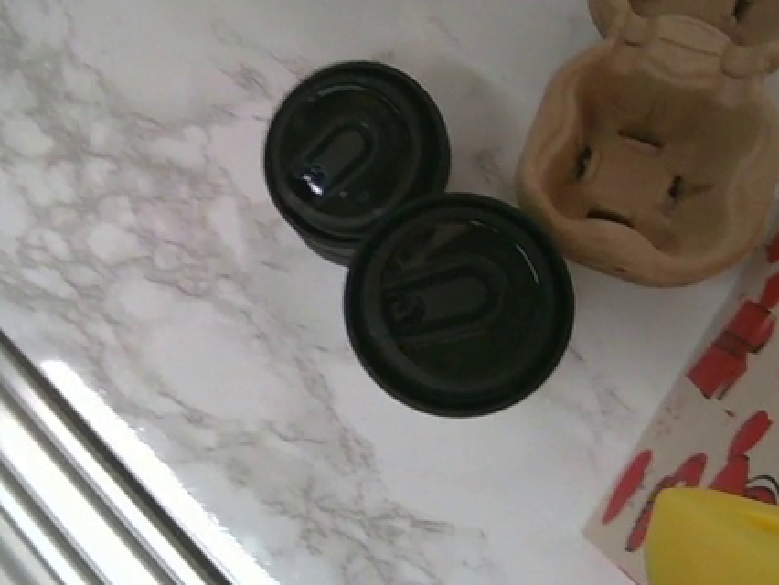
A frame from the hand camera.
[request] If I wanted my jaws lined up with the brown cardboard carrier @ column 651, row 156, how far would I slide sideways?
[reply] Around 18.1 cm to the right.
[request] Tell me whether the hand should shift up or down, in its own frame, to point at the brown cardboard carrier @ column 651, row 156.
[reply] You'd move down.
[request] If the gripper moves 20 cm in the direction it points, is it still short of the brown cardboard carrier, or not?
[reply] yes
